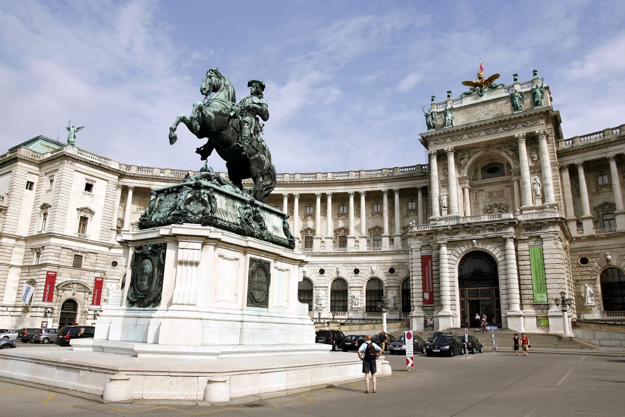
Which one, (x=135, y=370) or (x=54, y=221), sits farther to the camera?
(x=54, y=221)

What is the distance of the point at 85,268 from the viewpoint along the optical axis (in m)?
51.1

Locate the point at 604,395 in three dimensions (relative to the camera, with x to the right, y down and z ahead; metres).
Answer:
(7.24, 4.64, 11.74)

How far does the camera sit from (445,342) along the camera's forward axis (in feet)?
94.4

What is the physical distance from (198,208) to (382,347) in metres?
19.8

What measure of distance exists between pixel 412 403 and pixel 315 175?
50.8 meters

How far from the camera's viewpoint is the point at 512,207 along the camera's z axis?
49.2m

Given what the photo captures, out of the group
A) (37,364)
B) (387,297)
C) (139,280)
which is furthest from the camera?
(387,297)

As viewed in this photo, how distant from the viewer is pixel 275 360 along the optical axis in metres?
11.2

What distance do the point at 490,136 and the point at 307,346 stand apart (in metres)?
40.7

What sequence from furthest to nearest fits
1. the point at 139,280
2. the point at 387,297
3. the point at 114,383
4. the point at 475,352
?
the point at 387,297 > the point at 475,352 > the point at 139,280 > the point at 114,383

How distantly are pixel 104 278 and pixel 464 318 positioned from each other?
38.2 metres

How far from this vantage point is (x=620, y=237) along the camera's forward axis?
4525cm

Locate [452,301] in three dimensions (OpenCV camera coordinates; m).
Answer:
(12.85, 8.52, 43.38)

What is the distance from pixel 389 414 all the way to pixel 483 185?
151 feet

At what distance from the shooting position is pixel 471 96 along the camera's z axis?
167 ft

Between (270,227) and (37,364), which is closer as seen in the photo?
(37,364)

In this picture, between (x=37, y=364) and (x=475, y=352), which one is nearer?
(x=37, y=364)

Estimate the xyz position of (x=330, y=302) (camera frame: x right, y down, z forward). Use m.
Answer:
(2.14, 10.91, 55.16)

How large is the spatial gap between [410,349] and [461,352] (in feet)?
44.7

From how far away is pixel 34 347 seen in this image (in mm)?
15586

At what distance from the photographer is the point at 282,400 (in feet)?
31.0

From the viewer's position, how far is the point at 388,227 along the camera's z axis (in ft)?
188
